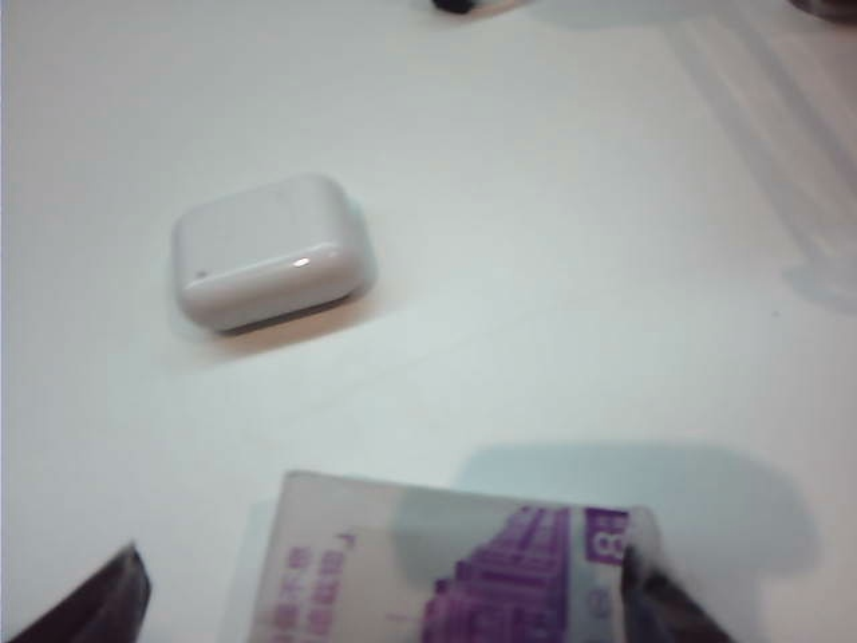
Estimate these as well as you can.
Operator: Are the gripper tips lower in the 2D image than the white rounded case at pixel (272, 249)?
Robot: Yes.
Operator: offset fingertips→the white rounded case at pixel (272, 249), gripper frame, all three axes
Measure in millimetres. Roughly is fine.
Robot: Move 40 mm left, 12 mm up and 100 mm forward.
